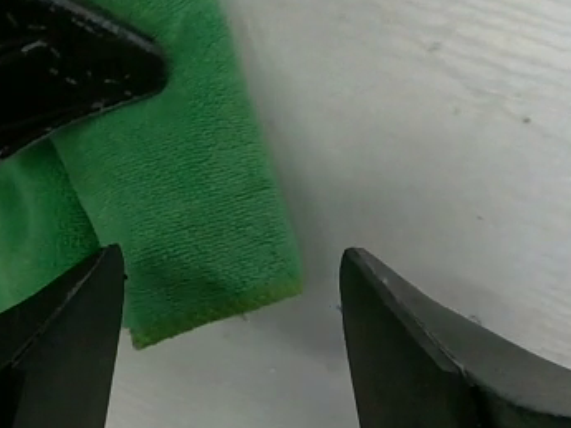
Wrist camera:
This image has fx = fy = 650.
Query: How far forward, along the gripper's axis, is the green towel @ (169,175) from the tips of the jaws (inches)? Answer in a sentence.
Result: Along where the gripper points, the separation between its tips and the green towel @ (169,175) is 1.2in.
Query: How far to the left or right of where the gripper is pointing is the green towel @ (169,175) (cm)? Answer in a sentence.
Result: I need to move sideways to line up with the green towel @ (169,175), and the move is 1.7cm to the left.
